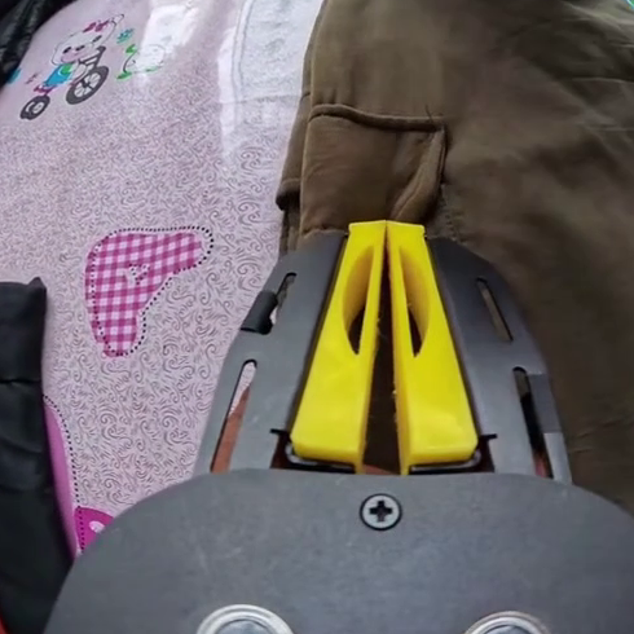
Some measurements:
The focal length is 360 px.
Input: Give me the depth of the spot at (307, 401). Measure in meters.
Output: About 0.077 m.
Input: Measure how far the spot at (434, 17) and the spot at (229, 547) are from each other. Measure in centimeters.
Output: Around 27.0 cm.
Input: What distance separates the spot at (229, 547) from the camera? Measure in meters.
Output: Maybe 0.052 m.
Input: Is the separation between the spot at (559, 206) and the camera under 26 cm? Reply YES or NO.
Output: YES.
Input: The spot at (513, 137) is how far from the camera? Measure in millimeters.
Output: The depth is 153 mm.
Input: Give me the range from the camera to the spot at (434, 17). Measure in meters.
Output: That's 0.171 m.
